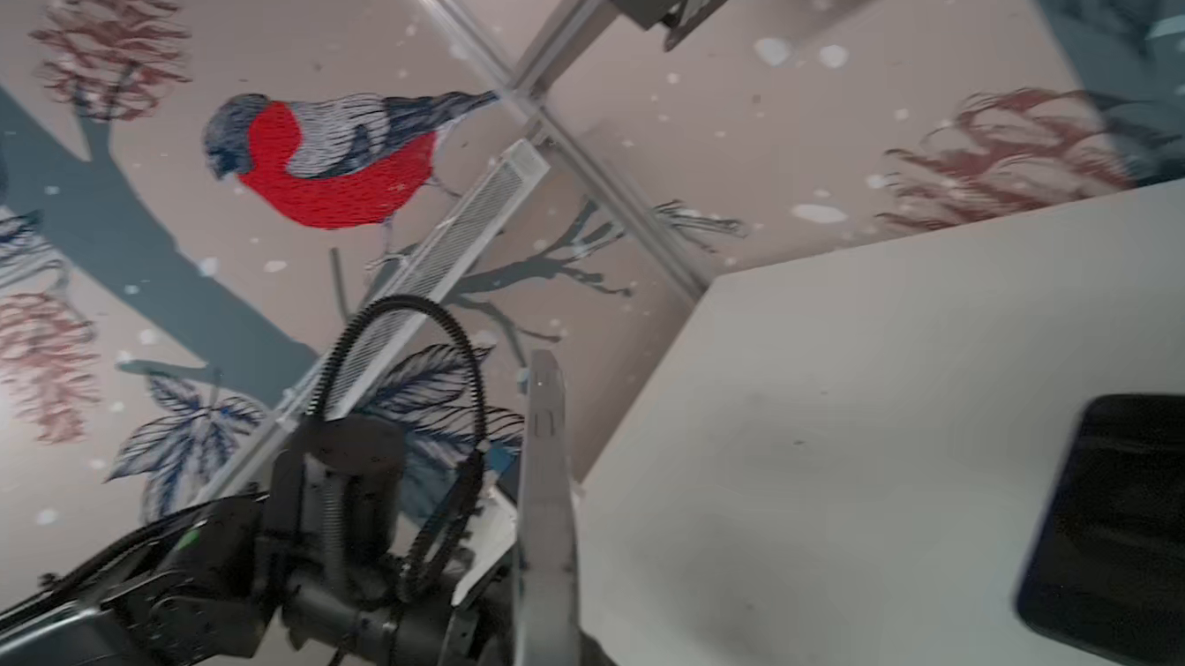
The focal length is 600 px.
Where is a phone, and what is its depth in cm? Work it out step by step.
Location: (1124, 562)
Edge pixels: (1098, 654), (1184, 396)
Size in pixels = sqrt((1184 - 1098)**2 + (654 - 396)**2) = 272 px
Real size ~ 14.1 cm
Distance = focal length * real size / size in pixels = 600 * 14.1 / 272 = 31.1 cm
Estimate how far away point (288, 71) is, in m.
0.763
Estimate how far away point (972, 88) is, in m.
0.508
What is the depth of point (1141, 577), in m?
0.292
